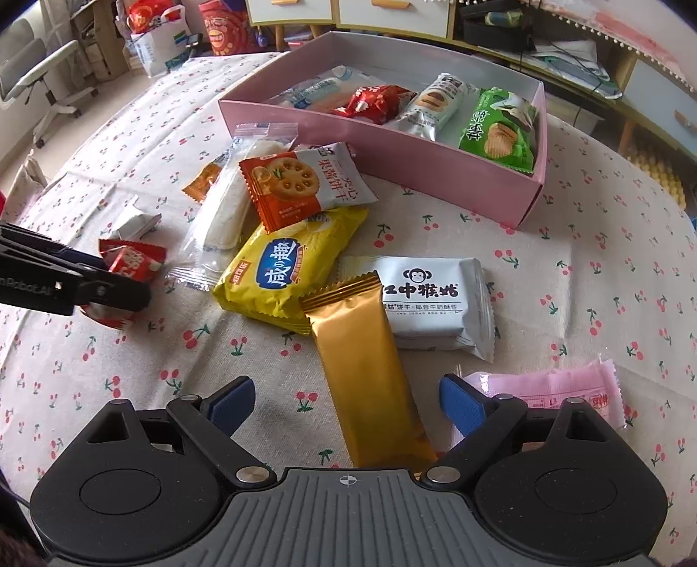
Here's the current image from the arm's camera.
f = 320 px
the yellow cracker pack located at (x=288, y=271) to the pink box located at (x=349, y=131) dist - 10.8 centimeters
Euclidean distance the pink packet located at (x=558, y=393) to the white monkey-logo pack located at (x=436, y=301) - 7.8 centimeters
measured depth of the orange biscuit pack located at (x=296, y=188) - 17.7 centimeters
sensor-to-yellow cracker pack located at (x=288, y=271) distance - 16.5 centimeters
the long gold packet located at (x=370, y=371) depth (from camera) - 14.1 centimeters
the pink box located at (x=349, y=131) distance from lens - 19.7 centimeters
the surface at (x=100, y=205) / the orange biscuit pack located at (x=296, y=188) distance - 22.2 centimeters
